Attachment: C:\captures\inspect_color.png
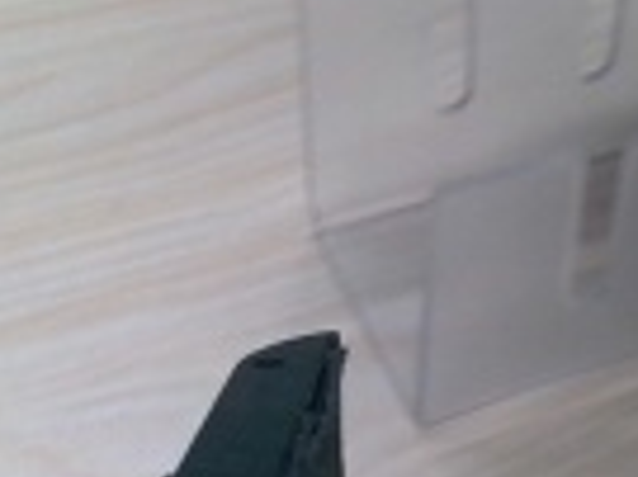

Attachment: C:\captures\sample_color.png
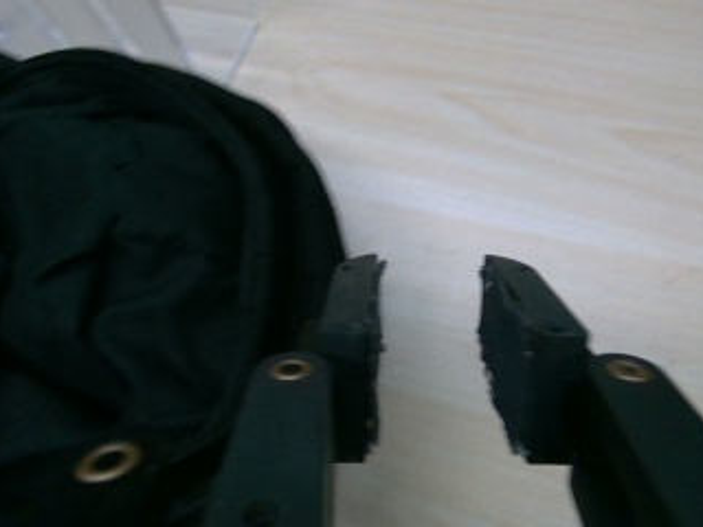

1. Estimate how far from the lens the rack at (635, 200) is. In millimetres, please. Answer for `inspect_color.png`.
Approximately 188 millimetres
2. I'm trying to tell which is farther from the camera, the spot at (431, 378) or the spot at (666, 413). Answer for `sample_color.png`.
The spot at (431, 378)
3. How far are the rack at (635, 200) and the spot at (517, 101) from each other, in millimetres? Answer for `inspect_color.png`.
Approximately 66 millimetres
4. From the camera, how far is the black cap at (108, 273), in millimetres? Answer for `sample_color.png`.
Approximately 162 millimetres
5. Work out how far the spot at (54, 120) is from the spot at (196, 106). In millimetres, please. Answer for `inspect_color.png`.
Approximately 38 millimetres
